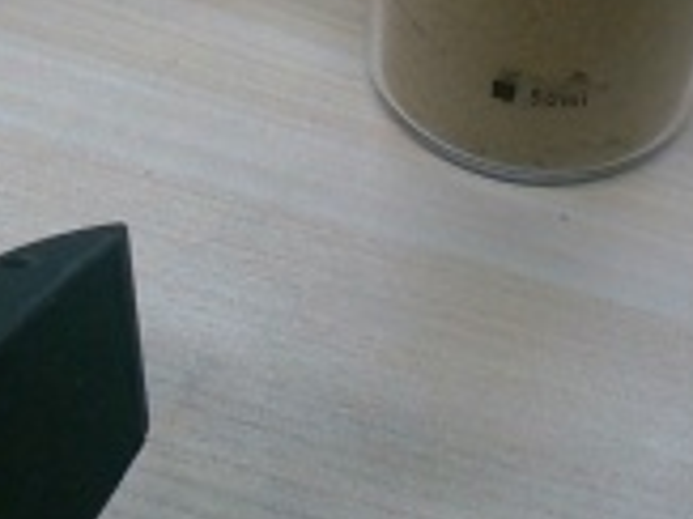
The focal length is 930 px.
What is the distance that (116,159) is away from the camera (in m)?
0.153

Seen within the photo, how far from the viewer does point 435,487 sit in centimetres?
12.0

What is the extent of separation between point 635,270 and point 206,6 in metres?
0.093

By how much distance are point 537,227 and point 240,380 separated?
5.1cm

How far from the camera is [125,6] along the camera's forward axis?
17.5cm

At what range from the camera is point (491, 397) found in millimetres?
127

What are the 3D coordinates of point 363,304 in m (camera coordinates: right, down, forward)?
(0.003, 0.006, 0.136)

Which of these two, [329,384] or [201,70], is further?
[201,70]

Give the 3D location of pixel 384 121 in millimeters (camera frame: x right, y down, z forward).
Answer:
(7, -24, 158)

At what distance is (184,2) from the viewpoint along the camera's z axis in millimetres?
176

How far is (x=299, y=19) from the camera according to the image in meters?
0.173

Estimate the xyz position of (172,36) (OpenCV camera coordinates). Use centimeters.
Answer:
(-3.1, -4.0, 17.1)

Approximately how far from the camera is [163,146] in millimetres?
154

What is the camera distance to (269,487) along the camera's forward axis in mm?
121

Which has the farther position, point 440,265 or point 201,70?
point 201,70

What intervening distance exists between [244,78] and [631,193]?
6.9cm

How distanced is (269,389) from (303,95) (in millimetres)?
56

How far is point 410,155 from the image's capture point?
0.153 m

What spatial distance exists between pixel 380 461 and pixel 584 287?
0.134 ft

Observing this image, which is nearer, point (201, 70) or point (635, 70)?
point (635, 70)
